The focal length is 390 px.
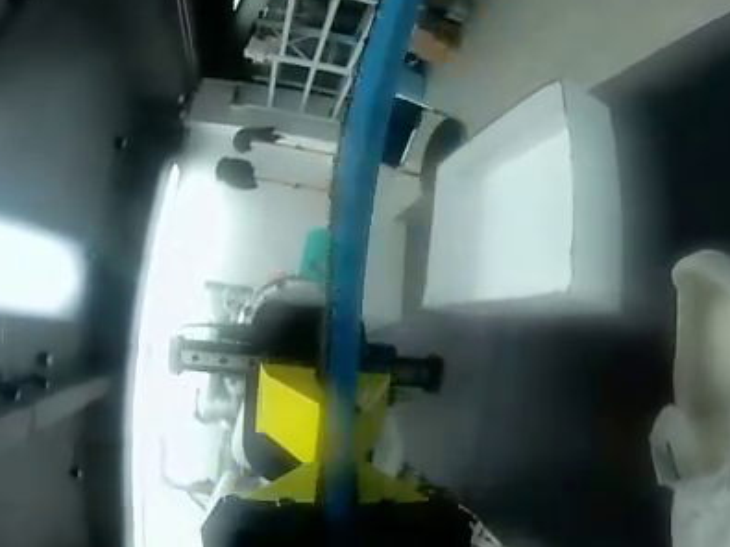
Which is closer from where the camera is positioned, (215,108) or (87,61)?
(87,61)

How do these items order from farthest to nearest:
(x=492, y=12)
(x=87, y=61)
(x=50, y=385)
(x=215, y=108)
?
1. (x=215, y=108)
2. (x=50, y=385)
3. (x=87, y=61)
4. (x=492, y=12)

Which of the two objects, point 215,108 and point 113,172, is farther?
point 215,108

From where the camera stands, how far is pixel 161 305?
13.814ft

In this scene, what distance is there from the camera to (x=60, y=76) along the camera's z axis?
2.247 metres

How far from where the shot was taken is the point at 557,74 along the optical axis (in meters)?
1.624

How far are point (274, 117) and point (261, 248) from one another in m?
1.779

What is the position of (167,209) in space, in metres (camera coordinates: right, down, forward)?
(-2.392, -0.831, 4.303)

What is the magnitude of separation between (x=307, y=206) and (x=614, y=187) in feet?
14.803

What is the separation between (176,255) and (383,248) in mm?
3947

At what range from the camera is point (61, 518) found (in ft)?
9.108

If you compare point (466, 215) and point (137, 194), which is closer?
point (466, 215)

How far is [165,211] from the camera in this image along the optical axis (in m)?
4.284

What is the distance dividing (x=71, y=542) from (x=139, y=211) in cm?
432.3

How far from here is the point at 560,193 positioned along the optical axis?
1.745 feet

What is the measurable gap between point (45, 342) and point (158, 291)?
1.565 metres

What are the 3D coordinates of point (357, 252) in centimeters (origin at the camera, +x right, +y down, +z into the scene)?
(-0.2, -0.5, 8.3)

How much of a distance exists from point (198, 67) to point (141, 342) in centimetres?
363.8

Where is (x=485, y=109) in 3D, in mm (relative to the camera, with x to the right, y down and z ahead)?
(785, -1079, 2312)

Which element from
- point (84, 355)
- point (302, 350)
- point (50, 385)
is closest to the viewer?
point (302, 350)

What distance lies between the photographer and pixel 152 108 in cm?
434.8

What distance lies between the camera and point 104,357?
13.124 feet

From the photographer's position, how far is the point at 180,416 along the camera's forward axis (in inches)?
155.70
